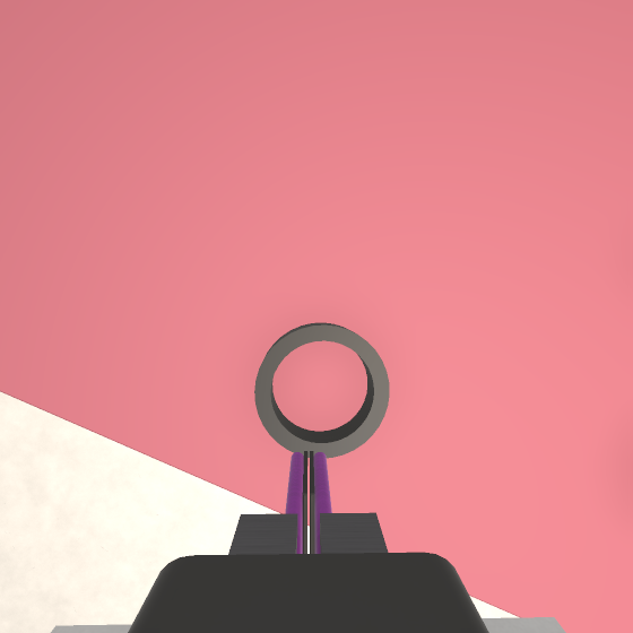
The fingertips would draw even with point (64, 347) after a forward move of 13.6 centimetres.
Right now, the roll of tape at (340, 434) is 13.4 centimetres from the gripper tips.
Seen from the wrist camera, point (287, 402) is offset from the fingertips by 1.7 centimetres left.
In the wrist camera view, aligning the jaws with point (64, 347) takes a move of 18.5 centimetres left and 3.3 centimetres up.
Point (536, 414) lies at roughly 30.4 centimetres from the camera.
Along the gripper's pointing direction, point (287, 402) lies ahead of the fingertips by 14.2 centimetres.
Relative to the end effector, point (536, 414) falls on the right.
